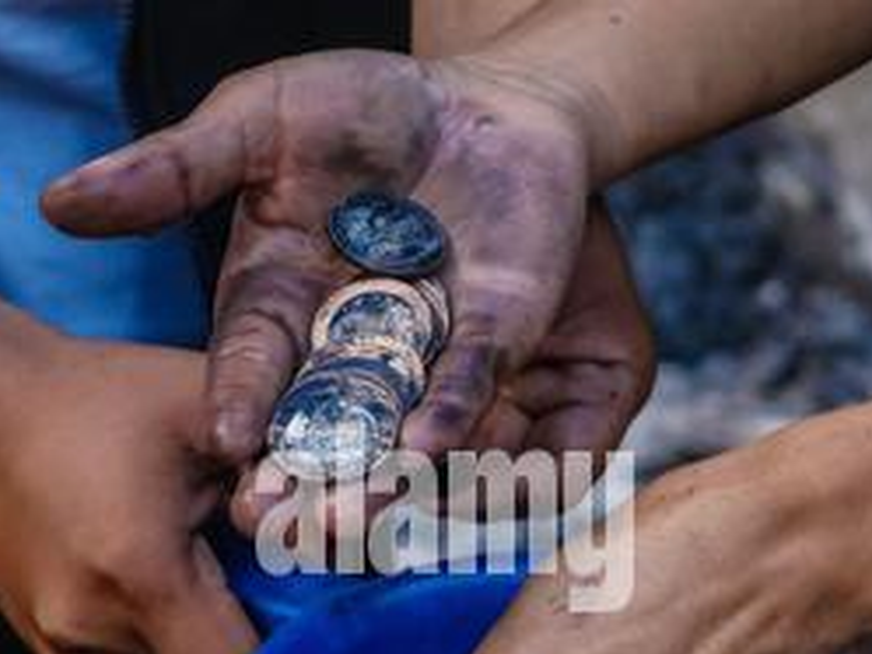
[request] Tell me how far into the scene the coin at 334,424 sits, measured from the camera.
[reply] Seen from the camera, the coin at 334,424 lies at a depth of 26 in.
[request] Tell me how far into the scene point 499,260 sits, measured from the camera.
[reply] Seen from the camera, point 499,260 lies at a depth of 29 in.
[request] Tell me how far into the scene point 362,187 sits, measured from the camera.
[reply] Seen from the camera, point 362,187 lies at a depth of 29 in.
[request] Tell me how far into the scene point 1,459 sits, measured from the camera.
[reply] Seen from the camera, point 1,459 lies at a depth of 28 in.
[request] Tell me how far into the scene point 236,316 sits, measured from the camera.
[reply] Seen from the camera, point 236,316 lies at a depth of 28 in.
